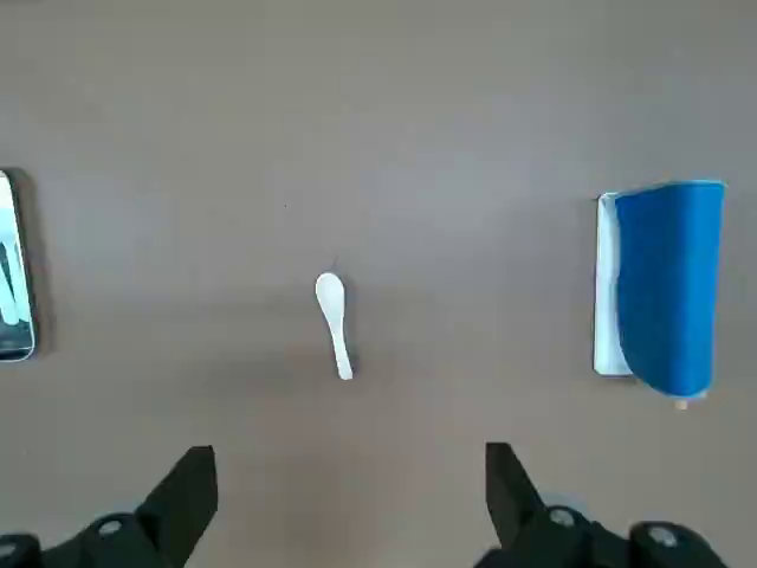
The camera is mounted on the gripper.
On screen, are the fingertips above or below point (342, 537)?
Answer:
above
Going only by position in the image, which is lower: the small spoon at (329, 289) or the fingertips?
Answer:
the fingertips
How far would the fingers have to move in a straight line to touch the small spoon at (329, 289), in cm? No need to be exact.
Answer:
45 centimetres
